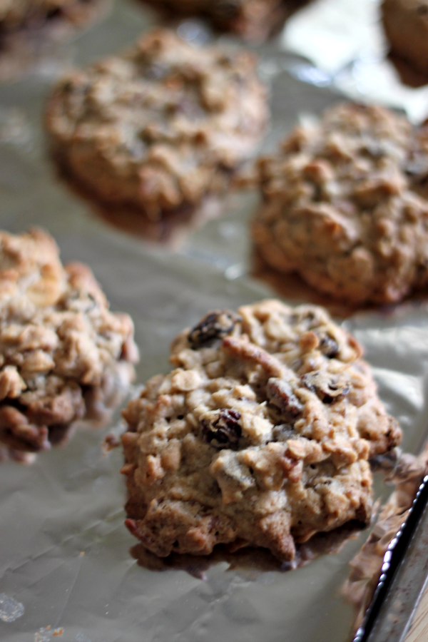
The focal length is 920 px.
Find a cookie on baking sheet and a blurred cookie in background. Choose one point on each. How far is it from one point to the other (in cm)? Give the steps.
Cookie on baking sheet: at (255, 433), depth ≈ 22.0 cm
Blurred cookie in background: at (157, 123), depth ≈ 29.8 cm
Offset in the image plane ≈ 9.5 cm
Depth offset = 29.8 − 22.0 = 7.8 cm
Total distance = √(offset in the image plane² + depth offset²) = √(9.5² + 7.8²) = 12.3 cm
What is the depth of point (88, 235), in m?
0.292
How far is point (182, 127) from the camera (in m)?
0.295
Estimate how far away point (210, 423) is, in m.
0.222
